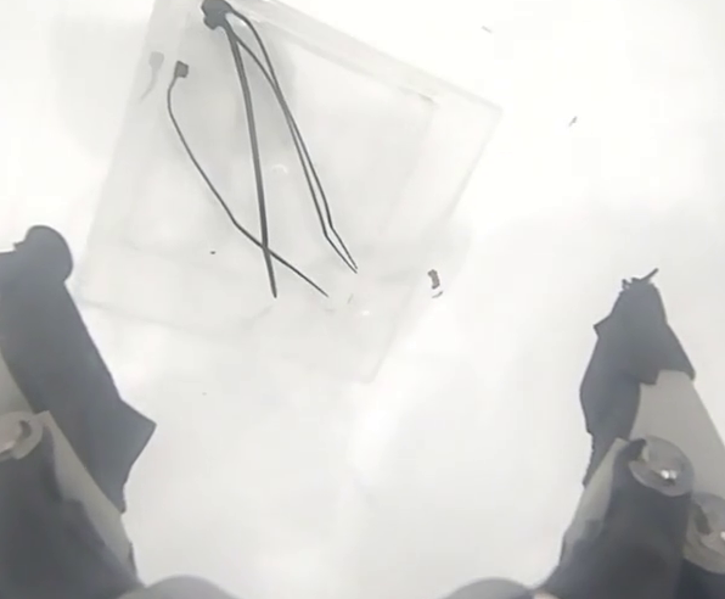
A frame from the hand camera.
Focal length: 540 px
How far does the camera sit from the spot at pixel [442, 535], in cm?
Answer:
26.9 cm
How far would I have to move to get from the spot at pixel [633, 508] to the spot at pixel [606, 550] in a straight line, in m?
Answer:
0.008 m
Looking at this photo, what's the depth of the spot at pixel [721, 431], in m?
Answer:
0.279 m
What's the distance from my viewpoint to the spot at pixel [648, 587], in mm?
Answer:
73 mm
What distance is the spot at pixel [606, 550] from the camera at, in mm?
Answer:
76 mm
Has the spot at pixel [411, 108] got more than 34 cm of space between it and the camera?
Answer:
no
